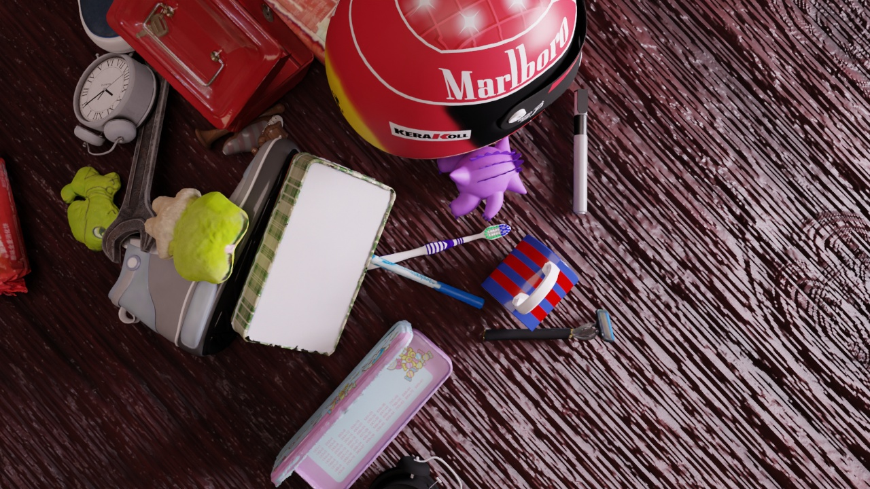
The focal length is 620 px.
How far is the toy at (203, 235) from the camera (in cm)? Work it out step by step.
Edges: (145, 226), (248, 226)
Actual size across the line of sight ≈ 10.4 cm
Size in pixels = 248 − 145 = 103 px
Distance from the camera = focal length × actual size / size in pixels = 620 × 10.4 / 103 = 62.6 cm
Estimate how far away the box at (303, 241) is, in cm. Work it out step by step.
Edges: (349, 168), (280, 347)
Actual size across the line of sight ≈ 20.6 cm
Size in pixels = √((349 − 280)² + (347 − 168)²) = 192 px
Distance from the camera = focal length × actual size / size in pixels = 620 × 20.6 / 192 = 66.5 cm
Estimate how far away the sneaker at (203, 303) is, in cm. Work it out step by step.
Edges: (273, 139), (201, 356)
Actual size across the line of sight ≈ 25.3 cm
Size in pixels = √((273 − 201)² + (356 − 139)²) = 229 px
Distance from the camera = focal length × actual size / size in pixels = 620 × 25.3 / 229 = 68.5 cm
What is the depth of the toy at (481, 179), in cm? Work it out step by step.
Edges: (449, 206), (522, 182)
Actual size across the line of sight ≈ 8.5 cm
Size in pixels = √((522 − 449)² + (206 − 182)²) = 77 px
Distance from the camera = focal length × actual size / size in pixels = 620 × 8.5 / 77 = 68.4 cm
